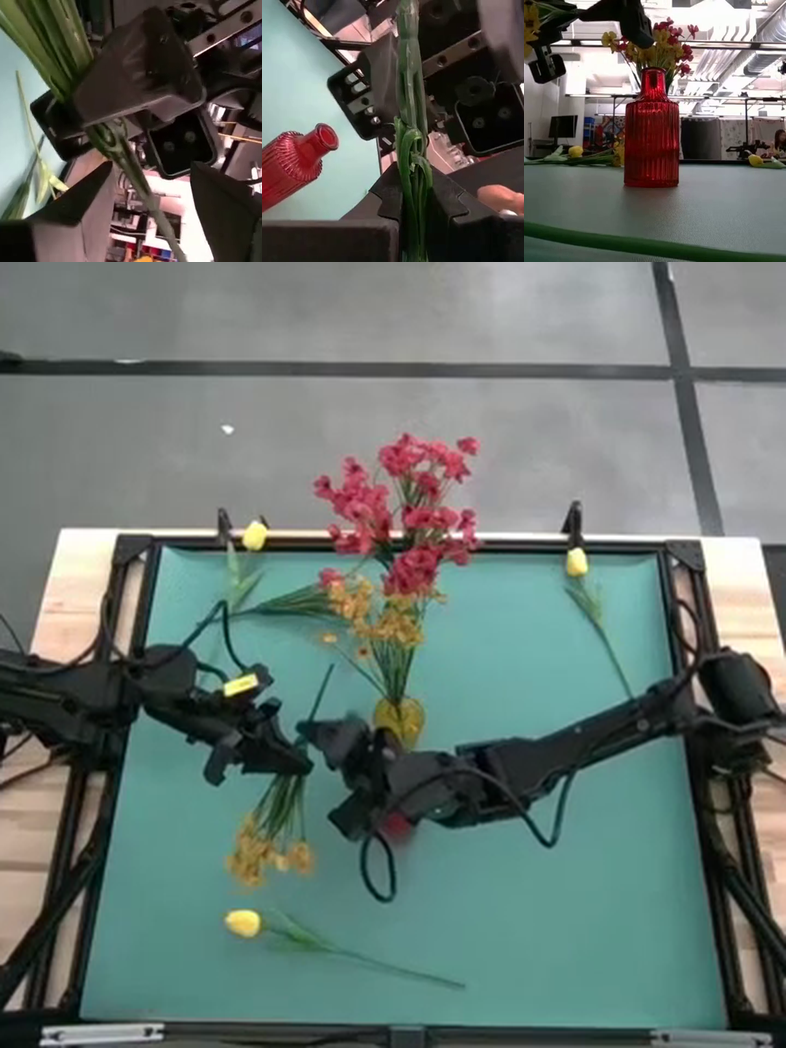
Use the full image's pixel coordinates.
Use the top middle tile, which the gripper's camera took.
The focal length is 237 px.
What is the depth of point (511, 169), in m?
2.132
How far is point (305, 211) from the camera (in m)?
0.318
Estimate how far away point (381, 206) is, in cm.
6.5
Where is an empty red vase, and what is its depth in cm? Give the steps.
Pixel: (279, 171)
Endpoints: (267, 144), (297, 190)
Apparent span = sqrt((297 - 267)**2 + (190 - 144)**2) = 55 px
True span ~ 5.5 cm
Depth = focal length * true span / apparent span = 237 * 5.5 / 55 = 23.7 cm
